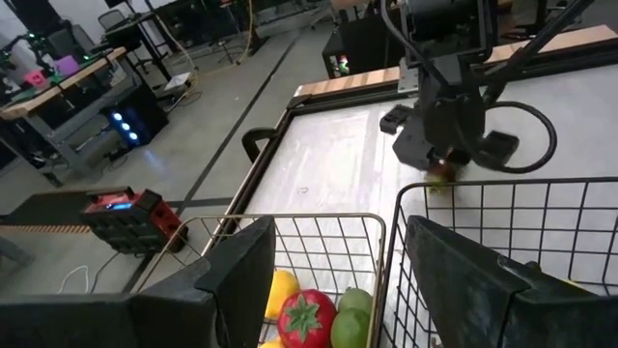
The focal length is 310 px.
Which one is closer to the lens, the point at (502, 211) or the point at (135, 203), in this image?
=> The point at (502, 211).
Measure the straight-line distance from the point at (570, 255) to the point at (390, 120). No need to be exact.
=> Approximately 28 centimeters.
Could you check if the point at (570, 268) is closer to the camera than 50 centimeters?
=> Yes.
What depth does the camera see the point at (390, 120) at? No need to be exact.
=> Approximately 47 centimeters.
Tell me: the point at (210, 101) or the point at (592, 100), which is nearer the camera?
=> The point at (592, 100).
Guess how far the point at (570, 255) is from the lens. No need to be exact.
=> Approximately 36 centimeters.
